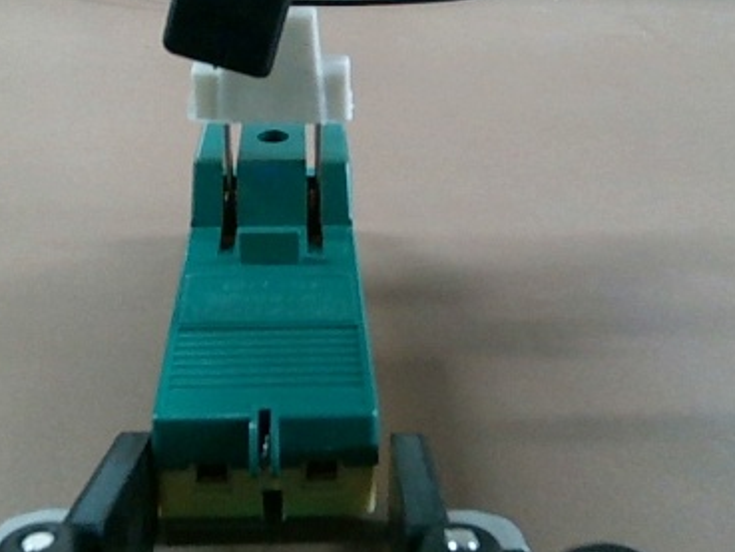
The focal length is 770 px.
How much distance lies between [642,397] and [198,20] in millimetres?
140

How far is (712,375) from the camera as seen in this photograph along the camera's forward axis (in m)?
0.21

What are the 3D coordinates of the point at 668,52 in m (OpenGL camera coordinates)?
(0.178, 0.132, -0.454)

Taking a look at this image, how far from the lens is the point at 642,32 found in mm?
487

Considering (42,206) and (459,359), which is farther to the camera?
(42,206)

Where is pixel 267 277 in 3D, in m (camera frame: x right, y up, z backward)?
(-0.024, 0.000, -0.182)

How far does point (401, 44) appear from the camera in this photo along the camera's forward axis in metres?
0.46

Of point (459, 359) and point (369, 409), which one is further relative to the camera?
point (459, 359)

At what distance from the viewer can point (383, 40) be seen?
0.46 metres

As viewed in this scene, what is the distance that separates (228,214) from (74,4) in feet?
1.28

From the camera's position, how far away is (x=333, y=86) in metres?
0.21

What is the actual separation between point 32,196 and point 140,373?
4.62 inches

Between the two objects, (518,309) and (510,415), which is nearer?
(510,415)

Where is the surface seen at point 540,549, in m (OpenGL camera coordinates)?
(0.035, -0.054, -0.160)

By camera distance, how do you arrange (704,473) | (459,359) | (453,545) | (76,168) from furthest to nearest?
1. (76,168)
2. (459,359)
3. (704,473)
4. (453,545)

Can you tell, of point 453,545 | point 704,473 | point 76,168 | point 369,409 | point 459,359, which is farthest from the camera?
point 76,168

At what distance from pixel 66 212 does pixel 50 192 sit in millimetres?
18

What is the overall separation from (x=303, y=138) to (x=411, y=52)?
25.4 centimetres

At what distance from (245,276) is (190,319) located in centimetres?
2.0

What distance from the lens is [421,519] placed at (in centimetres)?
13.0

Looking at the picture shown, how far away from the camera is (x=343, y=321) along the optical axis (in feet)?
0.56

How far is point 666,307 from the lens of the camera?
232mm

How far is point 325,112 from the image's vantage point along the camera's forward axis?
0.679 ft
